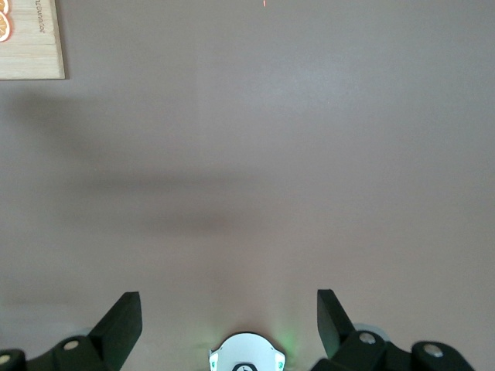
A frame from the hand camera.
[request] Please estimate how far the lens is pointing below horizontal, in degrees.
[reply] 78
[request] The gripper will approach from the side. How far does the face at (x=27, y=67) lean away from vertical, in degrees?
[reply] 88
